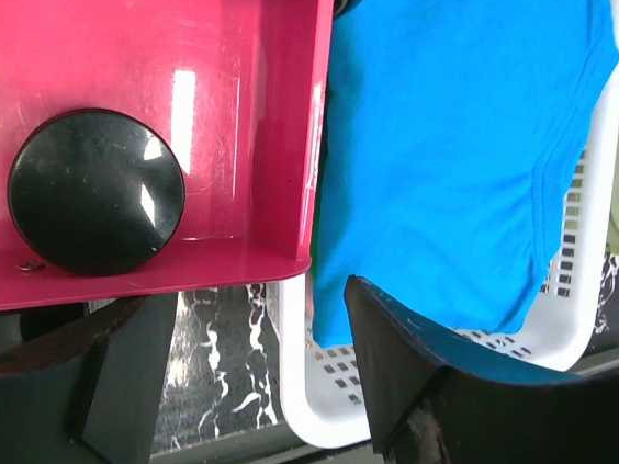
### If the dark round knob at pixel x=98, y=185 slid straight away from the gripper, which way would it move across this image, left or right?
Left

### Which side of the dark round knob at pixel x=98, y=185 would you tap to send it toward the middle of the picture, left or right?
Left

